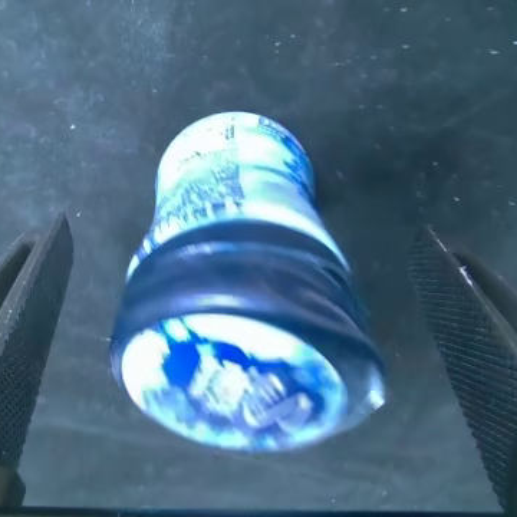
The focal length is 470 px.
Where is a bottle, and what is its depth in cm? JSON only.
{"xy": [246, 361], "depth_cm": 7.7}
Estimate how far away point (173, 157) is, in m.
0.13
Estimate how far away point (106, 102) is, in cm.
13.6
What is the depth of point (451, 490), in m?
0.24
